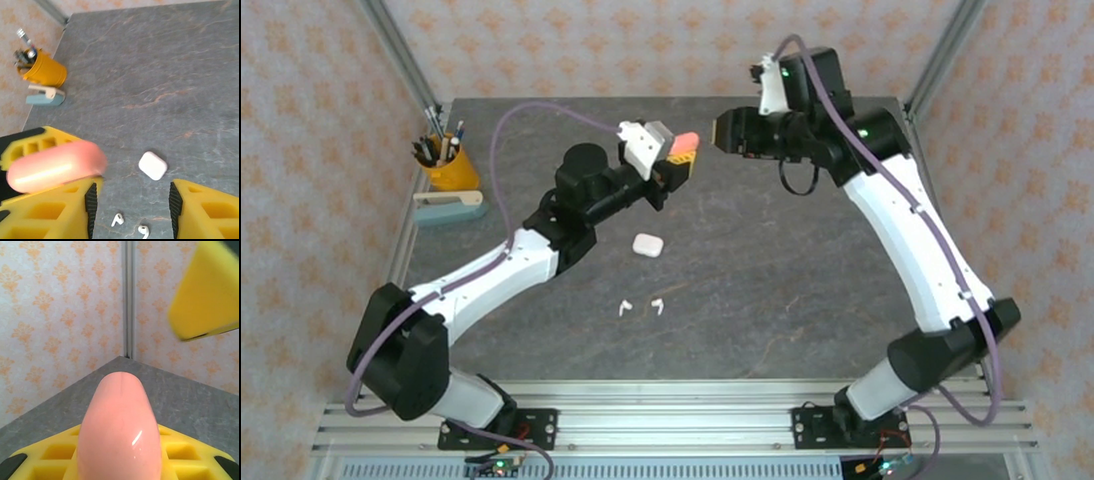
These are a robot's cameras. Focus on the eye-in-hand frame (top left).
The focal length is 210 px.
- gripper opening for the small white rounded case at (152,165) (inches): 2.3
